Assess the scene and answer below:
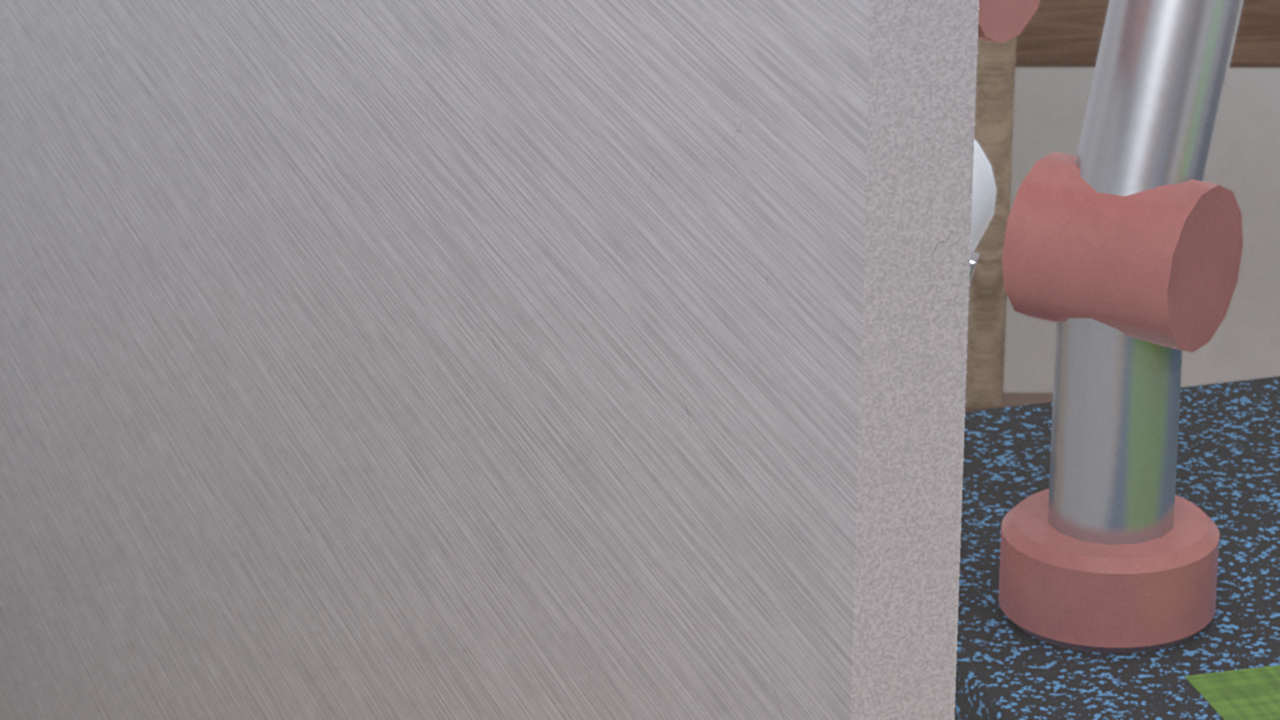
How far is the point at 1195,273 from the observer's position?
1676 mm

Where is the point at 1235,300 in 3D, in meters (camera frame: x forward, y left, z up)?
(4.262, -0.499, 0.050)

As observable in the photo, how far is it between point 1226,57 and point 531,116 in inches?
25.58

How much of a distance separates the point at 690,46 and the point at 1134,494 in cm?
76.7

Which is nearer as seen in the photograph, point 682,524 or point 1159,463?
point 682,524

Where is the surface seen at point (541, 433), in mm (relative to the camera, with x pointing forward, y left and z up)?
(1092, 21, -16)

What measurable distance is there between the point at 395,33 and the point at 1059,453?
582 mm

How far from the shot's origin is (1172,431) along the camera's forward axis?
5.607ft

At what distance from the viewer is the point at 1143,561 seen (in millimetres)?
1702

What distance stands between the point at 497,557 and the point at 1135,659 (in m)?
0.609

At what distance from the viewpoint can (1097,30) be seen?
314.6 centimetres

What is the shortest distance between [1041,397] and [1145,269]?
1581mm

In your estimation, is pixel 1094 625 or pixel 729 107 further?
pixel 1094 625

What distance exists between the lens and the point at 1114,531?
1711 millimetres

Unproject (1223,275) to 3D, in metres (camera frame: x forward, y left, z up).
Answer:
(1.696, -0.195, 0.028)

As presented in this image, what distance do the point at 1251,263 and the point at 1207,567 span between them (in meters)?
2.558

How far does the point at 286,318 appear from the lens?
1.315 meters

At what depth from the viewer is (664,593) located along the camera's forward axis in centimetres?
101.7

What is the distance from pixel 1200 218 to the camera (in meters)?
1.670

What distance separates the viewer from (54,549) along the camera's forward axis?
167.9 cm
